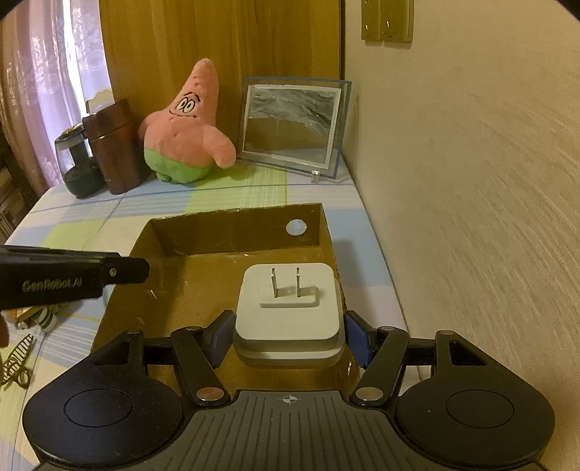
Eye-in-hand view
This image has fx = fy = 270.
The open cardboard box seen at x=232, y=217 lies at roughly 12.3 inches from the camera.
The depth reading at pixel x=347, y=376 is 8.2 inches.
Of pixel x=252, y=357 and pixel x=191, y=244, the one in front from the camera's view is pixel x=252, y=357.
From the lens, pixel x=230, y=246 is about 13.5 inches away.
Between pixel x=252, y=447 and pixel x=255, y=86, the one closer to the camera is pixel x=252, y=447.
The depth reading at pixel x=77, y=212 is 18.6 inches.
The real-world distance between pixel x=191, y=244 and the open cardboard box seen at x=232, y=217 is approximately 2.8 inches.
